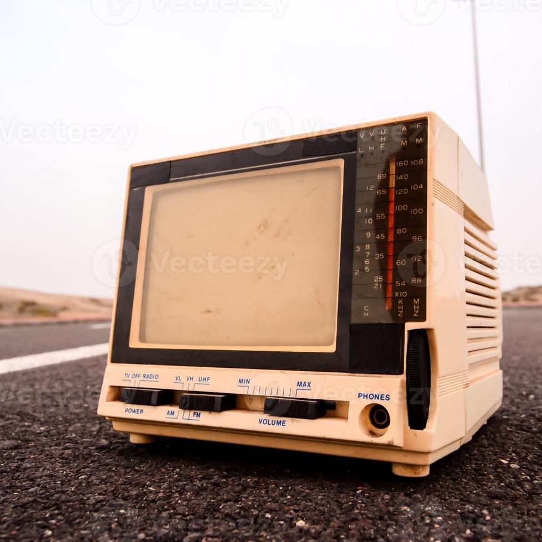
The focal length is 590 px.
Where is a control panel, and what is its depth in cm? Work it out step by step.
Pixel: (391, 224)
Endpoints: (386, 322), (394, 124)
Span in pixels = √((394 - 386)² + (322 - 124)²) = 198 px
True span ≈ 7.6 cm
Distance from the camera = focal length × true span / span in pixels = 590 × 7.6 / 198 = 22.6 cm
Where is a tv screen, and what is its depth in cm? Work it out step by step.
Pixel: (242, 261)
Endpoints: (134, 305), (340, 220)
Span in pixels = √((340 - 134)² + (305 - 220)²) = 223 px
True span ≈ 9.8 cm
Distance from the camera = focal length × true span / span in pixels = 590 × 9.8 / 223 = 25.9 cm
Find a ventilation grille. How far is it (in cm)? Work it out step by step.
Pixel: (481, 295)
Endpoints: (473, 225), (485, 359)
Span in pixels = √((485 - 473)² + (359 - 225)²) = 135 px
True span ≈ 6.6 cm
Distance from the camera = focal length × true span / span in pixels = 590 × 6.6 / 135 = 28.8 cm
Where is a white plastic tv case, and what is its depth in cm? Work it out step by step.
Pixel: (311, 296)
Endpoints: (114, 319), (497, 276)
Span in pixels = √((497 - 114)² + (319 - 276)²) = 385 px
True span ≈ 15.9 cm
Distance from the camera = focal length × true span / span in pixels = 590 × 15.9 / 385 = 24.4 cm
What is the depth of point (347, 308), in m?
0.229
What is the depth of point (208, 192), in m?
0.277
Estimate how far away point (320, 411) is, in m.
0.221
